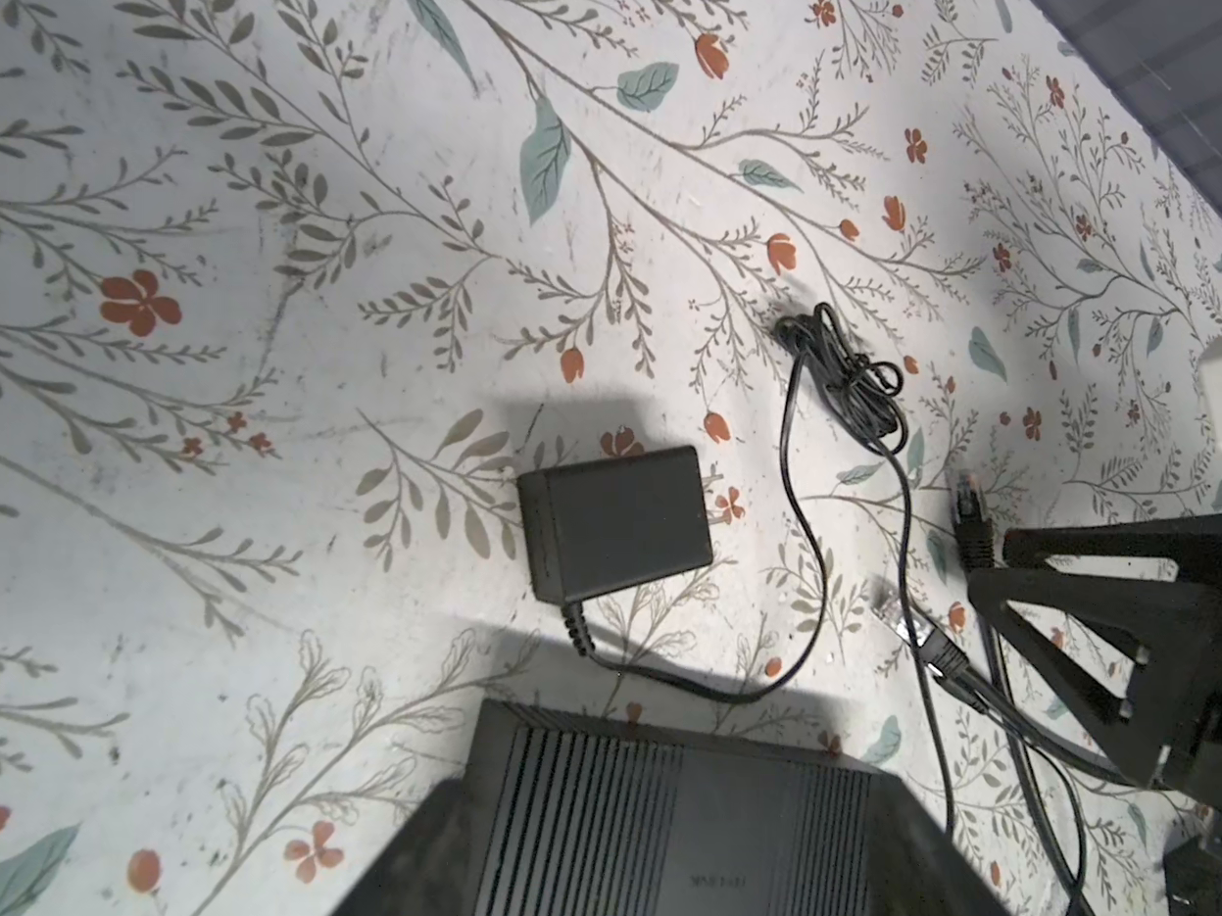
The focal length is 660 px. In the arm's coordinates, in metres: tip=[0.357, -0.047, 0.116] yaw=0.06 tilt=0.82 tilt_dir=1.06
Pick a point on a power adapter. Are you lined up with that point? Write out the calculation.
Power adapter: pixel (614, 521)
Going straight down, the gripper lands at: (482, 711)
Gap right in the picture ≈ 0.030 m
Gap up in the picture ≈ 0.045 m
Picture right, in the arm's axes = (cos(yaw), sin(yaw)) = (cos(0.06), sin(0.06)) = (0.998, 0.060)
Picture up, in the arm's axes = (-sin(yaw), cos(yaw)) = (-0.060, 0.998)
Move = gap right × picture right + gap up × picture up = 0.030 × (0.998, 0.060) + 0.045 × (-0.060, 0.998) = (0.027, 0.047) m
Goal = tip + move = (0.357, -0.047) + (0.027, 0.047) = (0.384, 0.000) m
Length of the move = √(0.027² + 0.047²) = 0.054 m
Lined up (within 0.02 m)? 0.054 ≥ 0.02, so no
